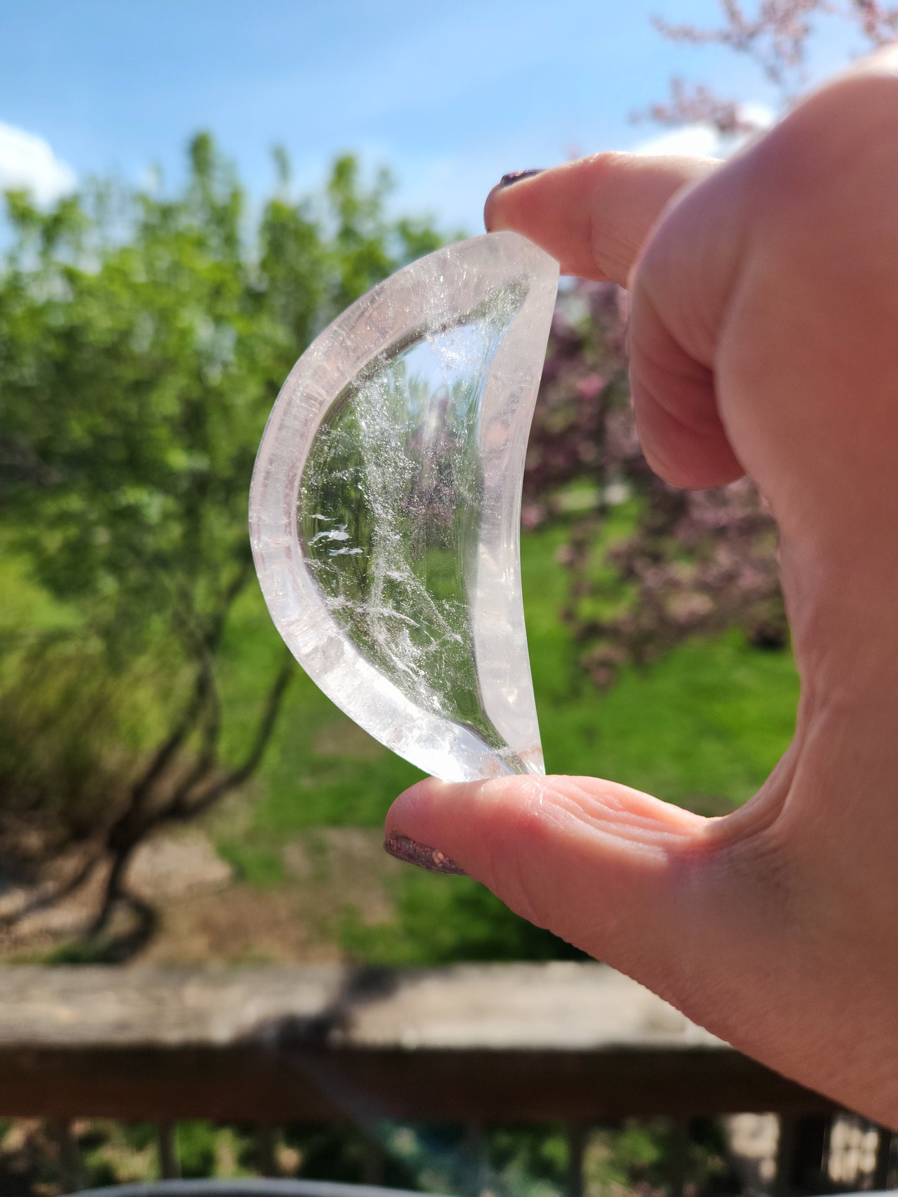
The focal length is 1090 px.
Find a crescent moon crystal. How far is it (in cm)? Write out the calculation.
Location: (412, 505)
Edges: (403, 754), (426, 256)
Size in the image = √((426 − 403)² + (754 − 256)²) = 499 px
Physical size ≈ 7.0 cm
Distance = focal length × physical size / size in the image = 1090 × 7.0 / 499 = 15.3 cm
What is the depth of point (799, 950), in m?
0.109
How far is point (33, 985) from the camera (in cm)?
19.7
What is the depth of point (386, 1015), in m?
0.185
